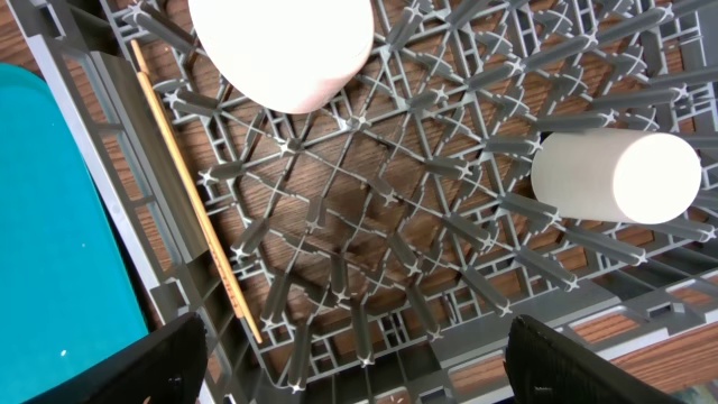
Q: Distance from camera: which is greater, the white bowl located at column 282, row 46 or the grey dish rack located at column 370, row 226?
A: the grey dish rack
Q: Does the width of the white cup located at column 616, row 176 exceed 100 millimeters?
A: no
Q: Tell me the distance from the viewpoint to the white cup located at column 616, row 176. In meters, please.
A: 0.223 meters
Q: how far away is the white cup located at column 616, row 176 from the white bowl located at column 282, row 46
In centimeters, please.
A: 21.5 centimeters
